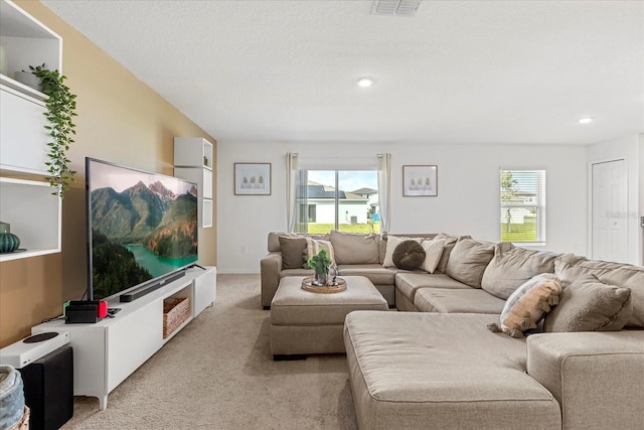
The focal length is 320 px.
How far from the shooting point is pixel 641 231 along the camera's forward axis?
5.08 m

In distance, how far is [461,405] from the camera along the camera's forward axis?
3.73 ft

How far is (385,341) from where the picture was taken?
1.63m

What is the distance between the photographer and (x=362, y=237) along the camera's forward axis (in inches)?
173

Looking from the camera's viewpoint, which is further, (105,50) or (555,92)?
(555,92)

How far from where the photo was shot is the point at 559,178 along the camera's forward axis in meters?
6.00

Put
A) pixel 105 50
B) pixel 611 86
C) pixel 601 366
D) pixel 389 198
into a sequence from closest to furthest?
1. pixel 601 366
2. pixel 105 50
3. pixel 611 86
4. pixel 389 198

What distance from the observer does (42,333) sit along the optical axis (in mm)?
1730

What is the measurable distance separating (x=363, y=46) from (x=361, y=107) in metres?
1.42

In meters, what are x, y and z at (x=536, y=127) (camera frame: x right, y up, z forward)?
(3.15, 1.28, 4.72)

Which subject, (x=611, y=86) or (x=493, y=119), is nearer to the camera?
(x=611, y=86)

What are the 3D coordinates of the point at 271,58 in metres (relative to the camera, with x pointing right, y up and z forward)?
(-0.41, 1.26, 2.60)

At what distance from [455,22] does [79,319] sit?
2924 millimetres

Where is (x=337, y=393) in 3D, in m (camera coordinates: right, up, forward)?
(0.09, -1.07, 1.94)

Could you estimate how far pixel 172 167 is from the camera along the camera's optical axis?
12.8 ft

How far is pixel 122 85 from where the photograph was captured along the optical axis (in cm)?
277

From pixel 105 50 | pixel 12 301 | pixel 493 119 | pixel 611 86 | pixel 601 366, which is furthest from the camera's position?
pixel 493 119

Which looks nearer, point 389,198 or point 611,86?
point 611,86

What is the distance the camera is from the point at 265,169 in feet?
18.7

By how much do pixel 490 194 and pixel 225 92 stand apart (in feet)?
16.2

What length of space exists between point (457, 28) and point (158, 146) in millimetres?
3033

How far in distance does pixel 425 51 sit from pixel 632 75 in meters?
2.05

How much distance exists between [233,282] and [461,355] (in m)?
4.01
